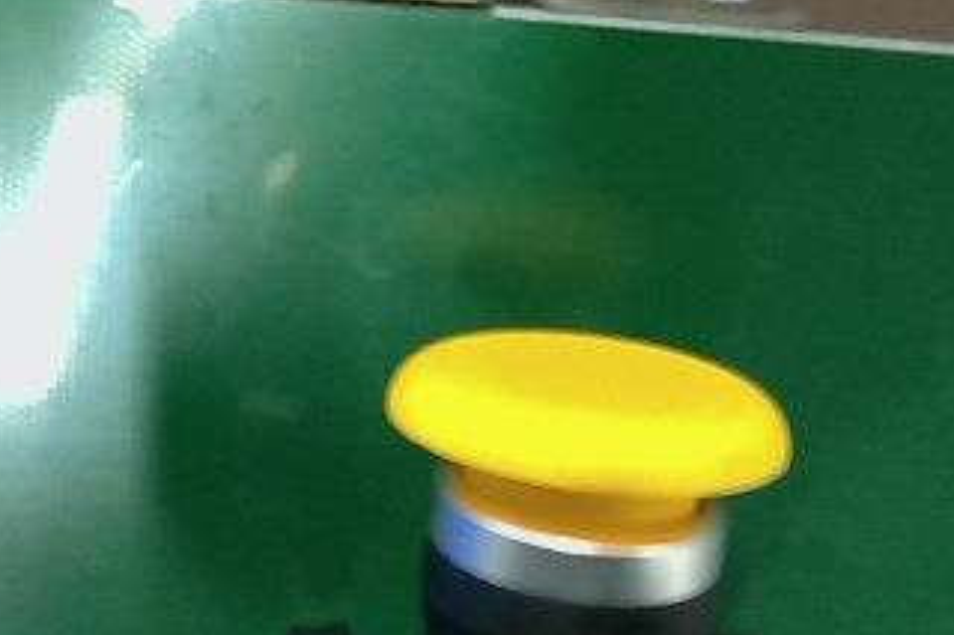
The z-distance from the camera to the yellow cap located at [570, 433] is 0.13 meters.
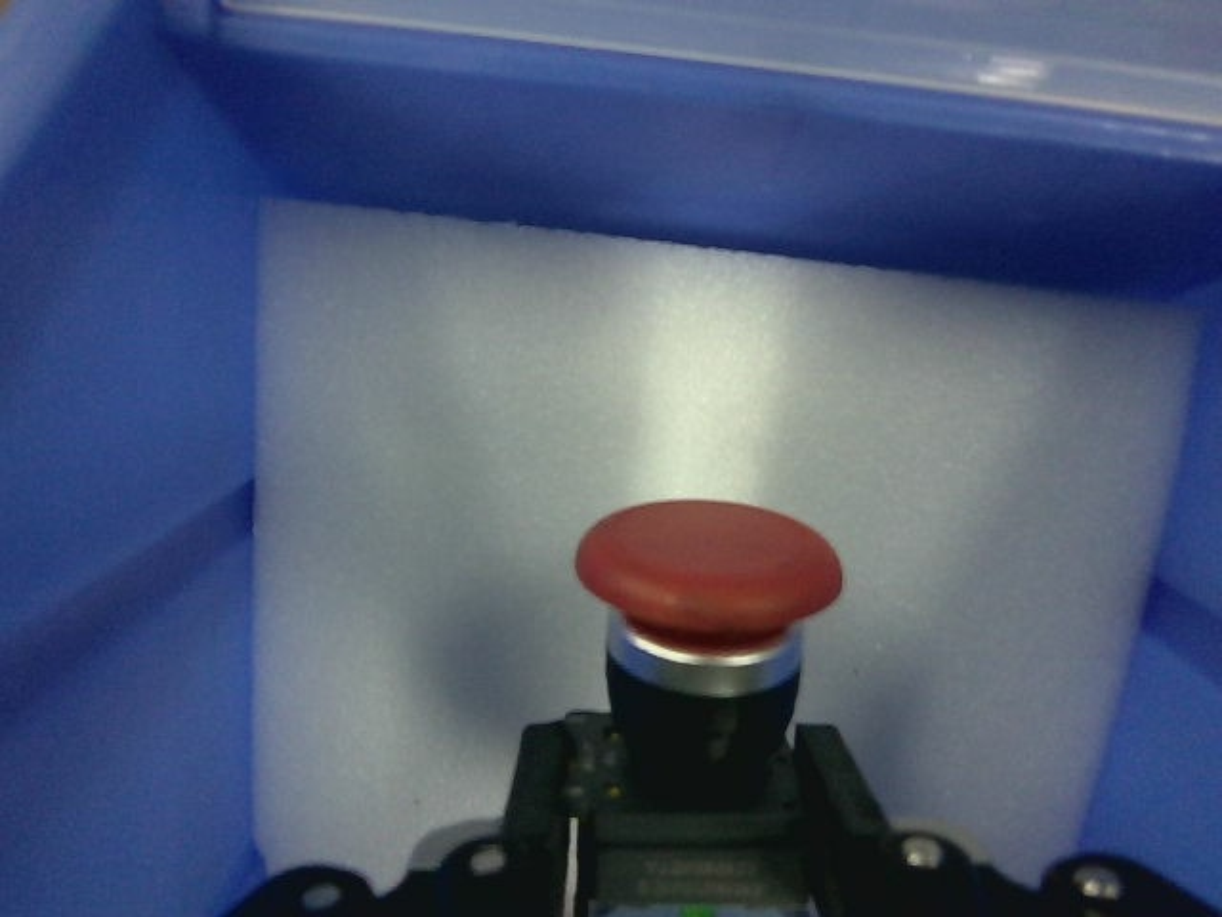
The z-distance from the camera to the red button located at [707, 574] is 0.13 meters.
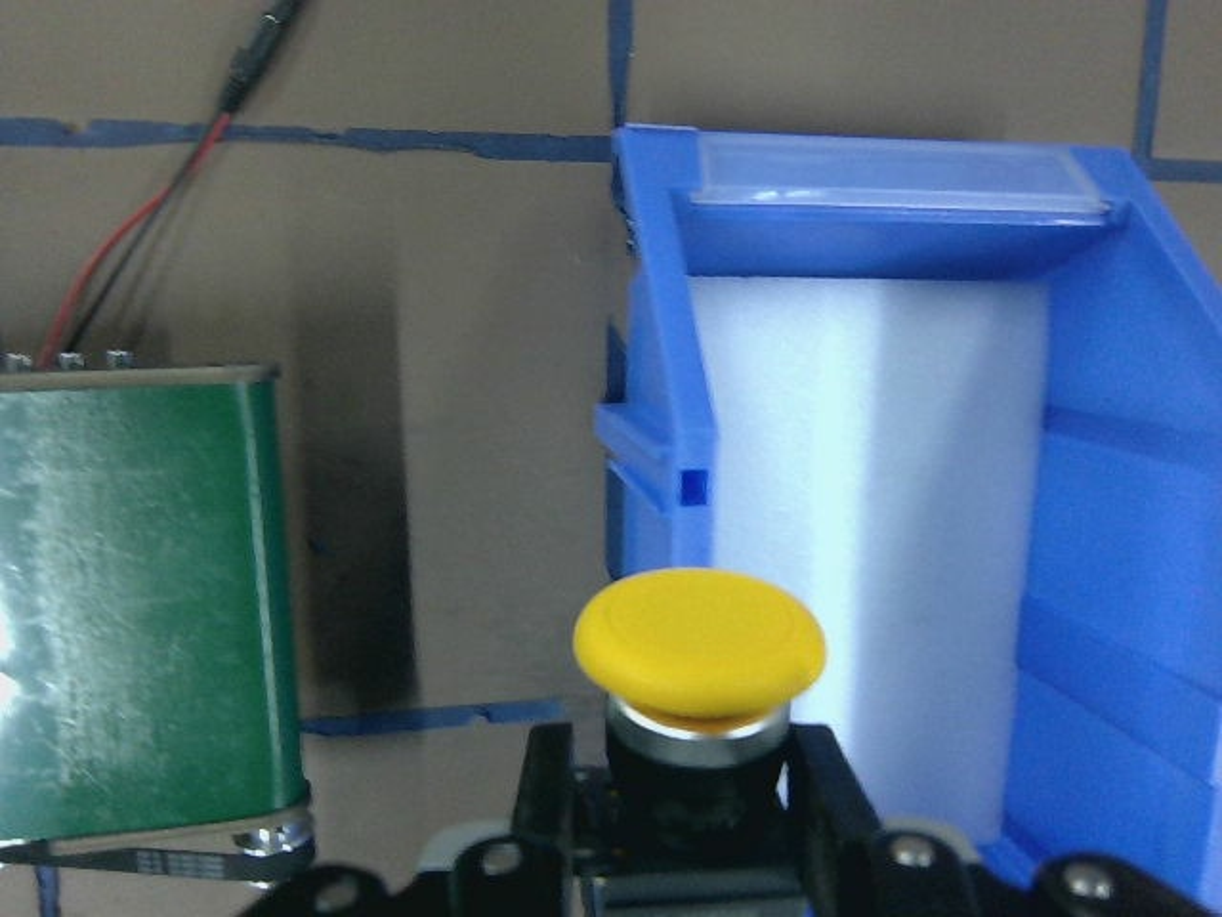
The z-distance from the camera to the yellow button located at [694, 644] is 0.15 meters.
